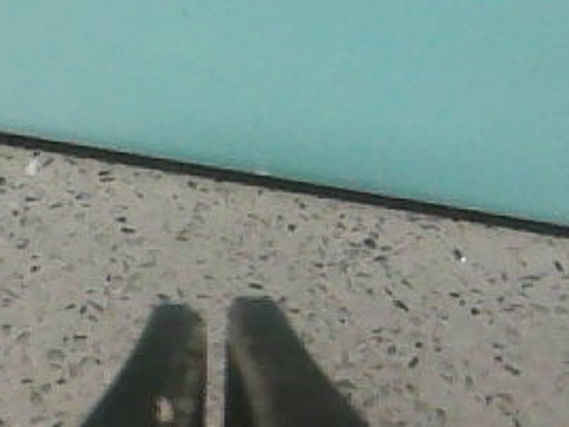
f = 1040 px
depth at pixel (430, 337): 19.9 cm
pixel (567, 318) camera range: 21.1 cm
pixel (362, 307) depth: 20.1 cm
measured depth of pixel (430, 256): 21.6 cm
pixel (157, 258) depth: 20.0 cm
